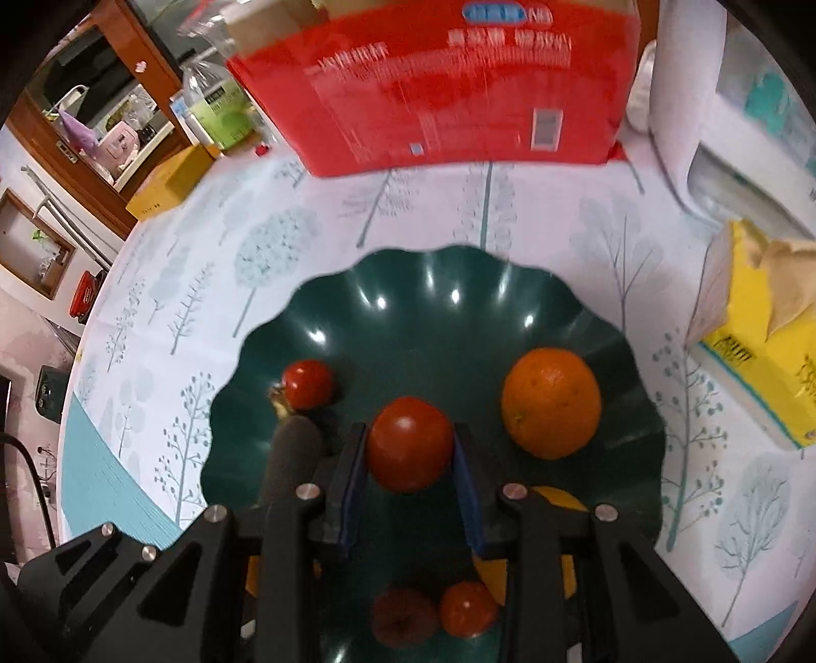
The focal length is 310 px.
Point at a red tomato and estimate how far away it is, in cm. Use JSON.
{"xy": [409, 447], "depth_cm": 10.3}
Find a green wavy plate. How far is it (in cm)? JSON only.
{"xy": [437, 328], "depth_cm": 16.3}
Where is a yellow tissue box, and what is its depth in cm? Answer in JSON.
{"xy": [174, 178], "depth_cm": 30.5}
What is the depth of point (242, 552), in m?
0.063
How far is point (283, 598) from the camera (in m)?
0.043
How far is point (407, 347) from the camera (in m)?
0.165
